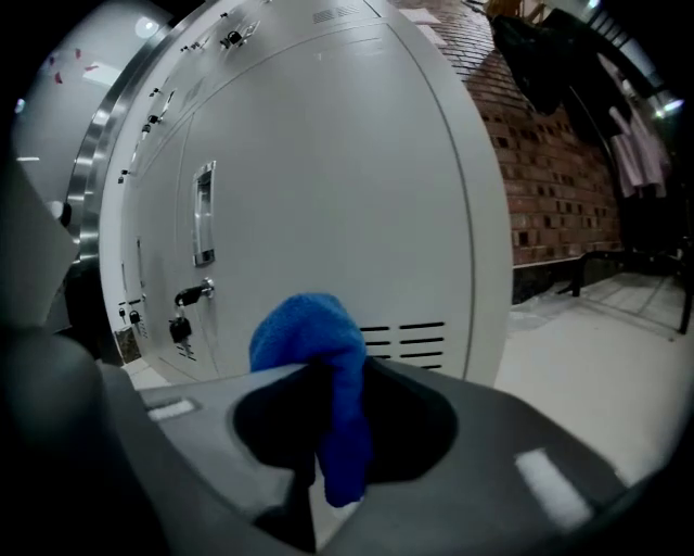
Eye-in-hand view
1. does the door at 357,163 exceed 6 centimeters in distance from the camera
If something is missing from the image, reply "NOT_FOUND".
Yes
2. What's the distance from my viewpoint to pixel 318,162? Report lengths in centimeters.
9.8 centimeters
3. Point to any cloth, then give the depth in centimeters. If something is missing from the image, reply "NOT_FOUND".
304,332, 8.5 centimeters
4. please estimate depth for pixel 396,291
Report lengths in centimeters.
9.7 centimeters
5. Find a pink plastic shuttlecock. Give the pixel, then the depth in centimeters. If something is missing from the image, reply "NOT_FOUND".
NOT_FOUND
